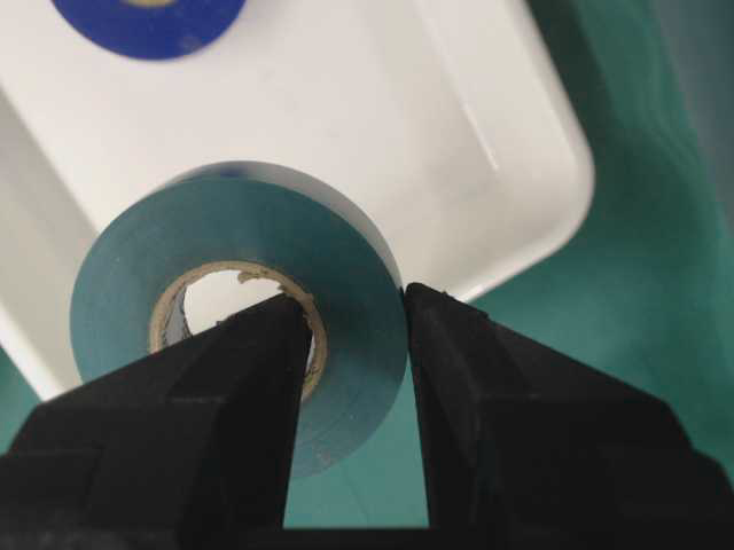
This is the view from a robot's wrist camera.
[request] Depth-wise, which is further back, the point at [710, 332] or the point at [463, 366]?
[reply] The point at [710, 332]
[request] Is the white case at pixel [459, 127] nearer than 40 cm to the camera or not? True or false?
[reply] True
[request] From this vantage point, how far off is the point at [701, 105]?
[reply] 30.9 cm
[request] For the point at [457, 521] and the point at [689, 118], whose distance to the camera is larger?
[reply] The point at [689, 118]
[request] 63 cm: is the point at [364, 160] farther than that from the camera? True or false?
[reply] False
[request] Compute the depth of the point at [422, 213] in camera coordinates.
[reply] 31.3 cm
